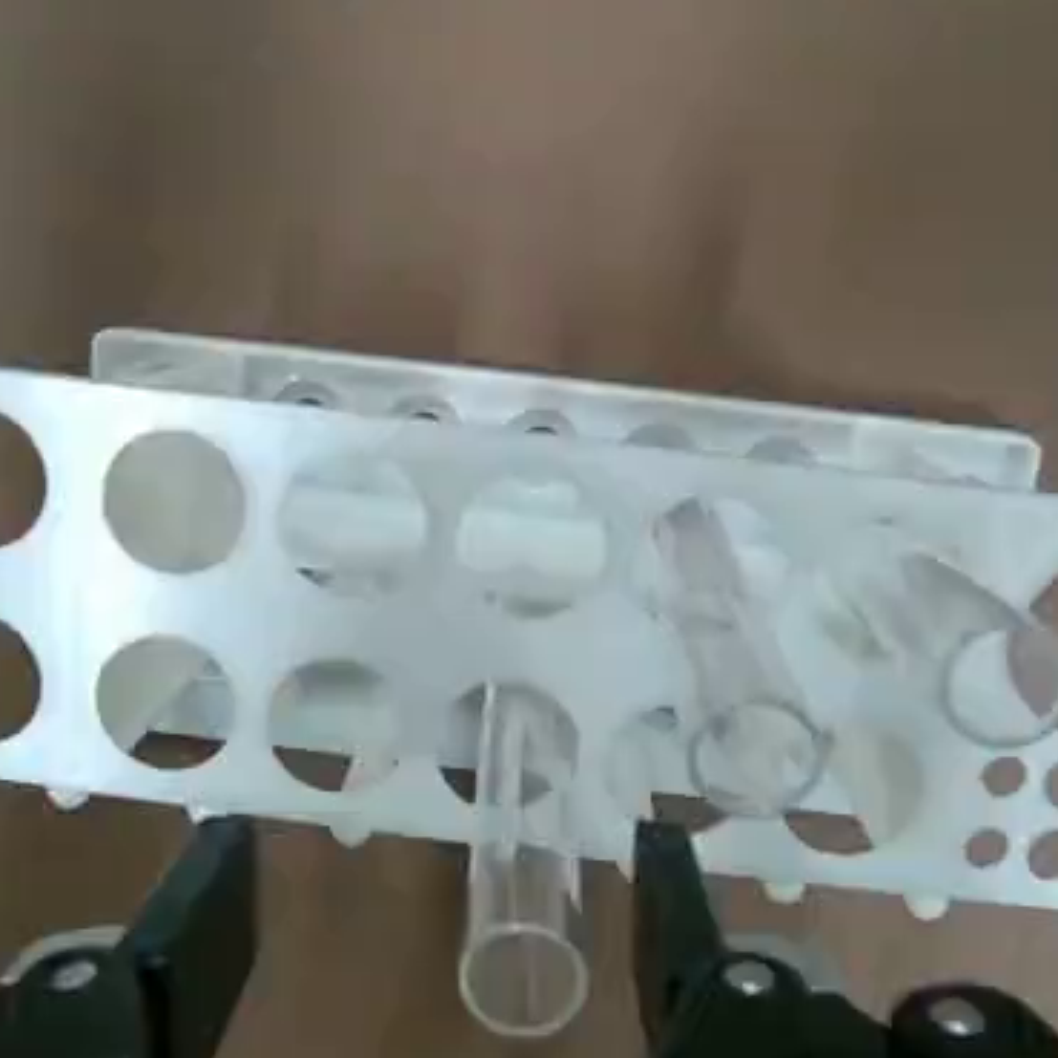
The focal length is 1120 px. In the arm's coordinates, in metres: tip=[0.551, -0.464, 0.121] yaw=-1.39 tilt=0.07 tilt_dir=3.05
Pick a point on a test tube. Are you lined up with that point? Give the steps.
Test tube: at (523, 979)
Going straight down, the gripper lands at: (456, 822)
Offset right in the picture ≈ 0.011 m
Offset up in the picture ≈ -0.010 m
Picture right, in the arm's axes = (cos(yaw), sin(yaw)) = (cos(-1.39), sin(-1.39)) = (0.180, -0.984)
Picture up, in the arm's axes = (-sin(yaw), cos(yaw)) = (0.984, 0.180)
Move = offset right · picture right + offset up · picture up = 0.011 · (0.180, -0.984) + (-0.010) · (0.984, 0.180) = (-0.008, -0.013) m
Target = tip + move = (0.551, -0.464) + (-0.008, -0.013) = (0.543, -0.477) m
Distance to move = √((-0.008)² + (-0.013)²) = 0.015 m
Lined up (within 0.02 m)? 0.015 < 0.02, so yes
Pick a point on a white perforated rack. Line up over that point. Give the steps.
White perforated rack: at (397, 549)
Going straight down, the gripper lands at: (456, 822)
Offset right in the picture ≈ -0.009 m
Offset up in the picture ≈ 0.040 m
Picture right, in the arm's axes = (cos(yaw), sin(yaw)) = (cos(-1.39), sin(-1.39)) = (0.180, -0.984)
Picture up, in the arm's axes = (-sin(yaw), cos(yaw)) = (0.984, 0.180)
Move = offset right · picture right + offset up · picture up = -0.009 · (0.180, -0.984) + 0.040 · (0.984, 0.180) = (0.038, 0.016) m
Target = tip + move = (0.551, -0.464) + (0.038, 0.016) = (0.589, -0.448) m
Distance to move = √(0.038² + 0.016²) = 0.041 m
Already lined up (within 0.02 m)? 0.041 ≥ 0.02, so no
